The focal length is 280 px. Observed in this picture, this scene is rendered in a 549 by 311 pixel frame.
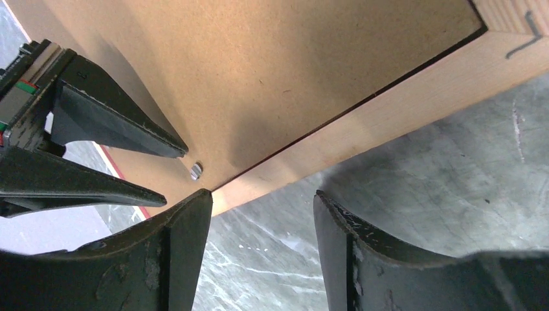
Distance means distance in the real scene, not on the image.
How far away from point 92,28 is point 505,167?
9.89 inches

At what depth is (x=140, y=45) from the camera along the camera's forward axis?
0.164 metres

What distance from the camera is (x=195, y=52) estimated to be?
0.139 metres

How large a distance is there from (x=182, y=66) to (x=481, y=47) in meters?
0.131

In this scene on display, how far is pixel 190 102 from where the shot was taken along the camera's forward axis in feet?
0.534

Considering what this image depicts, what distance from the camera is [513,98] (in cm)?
8.5

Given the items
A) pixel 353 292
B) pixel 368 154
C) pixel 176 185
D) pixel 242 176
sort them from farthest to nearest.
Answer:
pixel 176 185
pixel 242 176
pixel 368 154
pixel 353 292

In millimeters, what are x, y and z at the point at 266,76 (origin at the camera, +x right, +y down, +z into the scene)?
(-3, -35, 120)

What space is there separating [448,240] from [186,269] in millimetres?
107

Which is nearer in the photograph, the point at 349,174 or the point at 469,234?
the point at 469,234

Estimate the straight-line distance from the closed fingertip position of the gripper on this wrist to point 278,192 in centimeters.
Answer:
2.6

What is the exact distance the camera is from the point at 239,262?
24.5cm

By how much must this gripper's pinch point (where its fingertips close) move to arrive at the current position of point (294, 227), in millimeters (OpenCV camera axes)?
(19, 27, 27)

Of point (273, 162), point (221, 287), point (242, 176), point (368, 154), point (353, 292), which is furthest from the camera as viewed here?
point (221, 287)

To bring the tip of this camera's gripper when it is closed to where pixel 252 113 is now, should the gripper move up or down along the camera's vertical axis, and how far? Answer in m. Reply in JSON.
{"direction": "up", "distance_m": 0.039}

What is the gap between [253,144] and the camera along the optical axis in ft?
0.482

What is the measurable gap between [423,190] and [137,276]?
0.352 feet

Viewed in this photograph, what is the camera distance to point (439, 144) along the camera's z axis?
10.4 cm

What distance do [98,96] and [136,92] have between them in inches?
1.76

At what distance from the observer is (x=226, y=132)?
0.156 metres

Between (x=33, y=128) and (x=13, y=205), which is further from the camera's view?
(x=13, y=205)

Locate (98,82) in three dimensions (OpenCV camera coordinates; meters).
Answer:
(-0.100, -0.042, 0.157)

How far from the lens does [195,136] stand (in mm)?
177

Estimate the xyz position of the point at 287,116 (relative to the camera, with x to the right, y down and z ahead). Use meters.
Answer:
(0.006, -0.018, 0.123)

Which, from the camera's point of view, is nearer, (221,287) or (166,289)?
(166,289)

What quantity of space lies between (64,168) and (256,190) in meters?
0.102

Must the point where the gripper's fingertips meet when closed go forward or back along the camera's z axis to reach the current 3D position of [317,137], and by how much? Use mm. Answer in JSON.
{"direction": "back", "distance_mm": 29}
